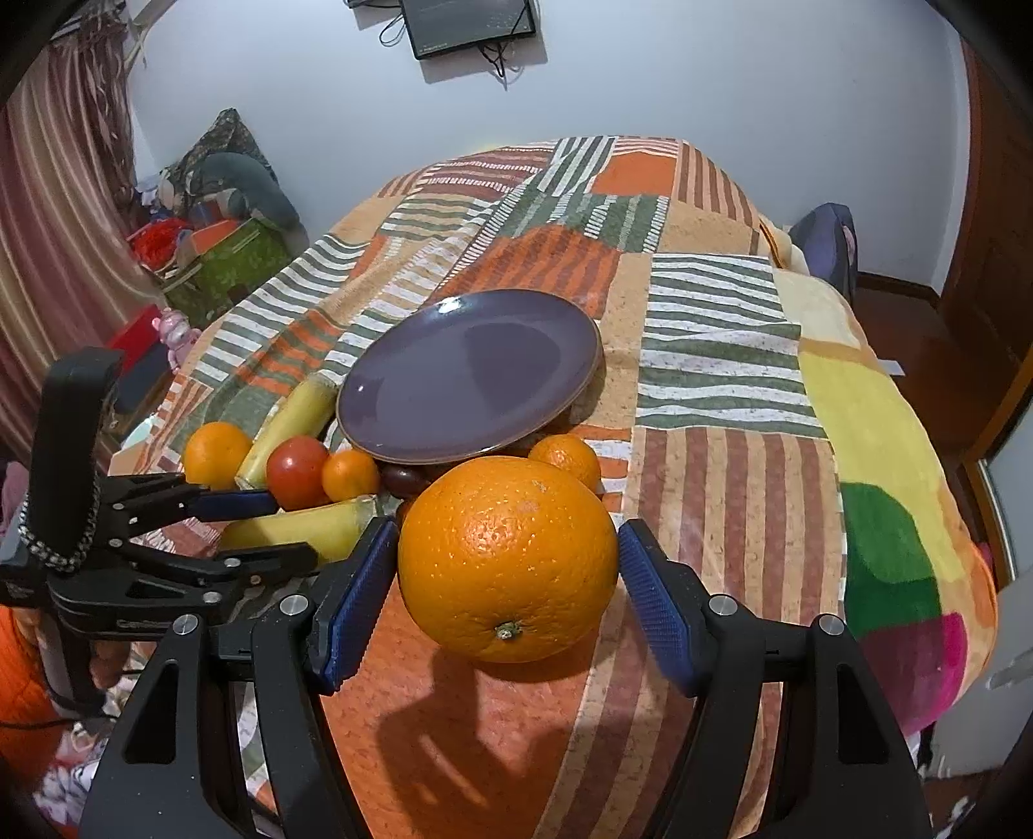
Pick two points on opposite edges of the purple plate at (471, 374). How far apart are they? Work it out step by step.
True size ≈ 19.0 cm
Opposite edges: (343, 432), (591, 319)
Apparent size = √((591 − 343)² + (432 − 319)²) = 273 px
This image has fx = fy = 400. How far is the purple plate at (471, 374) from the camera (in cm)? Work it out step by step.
Depth = focal length × true size / apparent size = 400 × 19.0 / 273 = 27.8 cm
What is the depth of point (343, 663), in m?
0.066
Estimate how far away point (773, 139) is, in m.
0.860
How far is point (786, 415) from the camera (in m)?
0.206
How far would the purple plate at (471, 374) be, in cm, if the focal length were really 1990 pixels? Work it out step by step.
Depth = focal length × true size / apparent size = 1990 × 19.0 / 273 = 138.5 cm
